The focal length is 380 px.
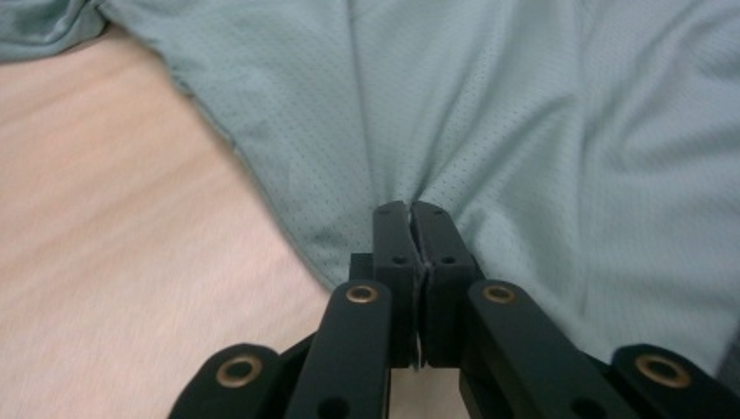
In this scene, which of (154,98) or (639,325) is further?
(154,98)

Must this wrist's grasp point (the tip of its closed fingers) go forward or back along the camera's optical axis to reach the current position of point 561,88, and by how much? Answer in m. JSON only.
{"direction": "forward", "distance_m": 0.029}

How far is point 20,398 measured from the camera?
0.10 m

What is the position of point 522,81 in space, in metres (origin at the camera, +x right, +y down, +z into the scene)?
(0.059, -0.050, 0.147)

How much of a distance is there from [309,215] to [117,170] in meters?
0.07

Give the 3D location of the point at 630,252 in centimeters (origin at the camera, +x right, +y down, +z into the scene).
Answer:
(7.6, 1.2, 11.0)

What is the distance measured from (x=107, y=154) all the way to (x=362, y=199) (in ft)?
0.29

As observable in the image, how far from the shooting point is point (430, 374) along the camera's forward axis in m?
0.09

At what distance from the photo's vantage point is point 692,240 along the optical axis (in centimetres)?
11.4

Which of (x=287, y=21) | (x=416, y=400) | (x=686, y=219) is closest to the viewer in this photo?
(x=416, y=400)

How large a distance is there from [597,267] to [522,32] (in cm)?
10.9

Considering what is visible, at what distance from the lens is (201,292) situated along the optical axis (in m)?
0.11

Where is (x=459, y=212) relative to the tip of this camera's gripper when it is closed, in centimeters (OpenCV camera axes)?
(1.7, -0.7, 0.1)

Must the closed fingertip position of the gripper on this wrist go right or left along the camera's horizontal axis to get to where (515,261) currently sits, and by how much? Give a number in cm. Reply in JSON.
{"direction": "right", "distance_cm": 3.0}

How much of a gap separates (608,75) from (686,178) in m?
0.05

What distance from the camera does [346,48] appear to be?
0.467ft

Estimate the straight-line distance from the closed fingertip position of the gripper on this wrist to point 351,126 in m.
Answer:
0.04

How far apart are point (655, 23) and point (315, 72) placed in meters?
0.16

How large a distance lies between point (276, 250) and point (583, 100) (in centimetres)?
12.6

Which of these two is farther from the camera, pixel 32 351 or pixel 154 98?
pixel 154 98

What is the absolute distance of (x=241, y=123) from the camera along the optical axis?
0.12m

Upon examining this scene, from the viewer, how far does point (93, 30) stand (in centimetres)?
14.3

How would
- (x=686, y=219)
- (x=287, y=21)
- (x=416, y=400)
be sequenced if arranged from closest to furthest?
(x=416, y=400) → (x=686, y=219) → (x=287, y=21)

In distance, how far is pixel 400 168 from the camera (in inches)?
4.78

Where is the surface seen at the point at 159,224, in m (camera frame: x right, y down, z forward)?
(-0.065, 0.004, 0.117)

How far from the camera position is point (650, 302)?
0.331 ft

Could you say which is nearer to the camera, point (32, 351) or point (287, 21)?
point (32, 351)
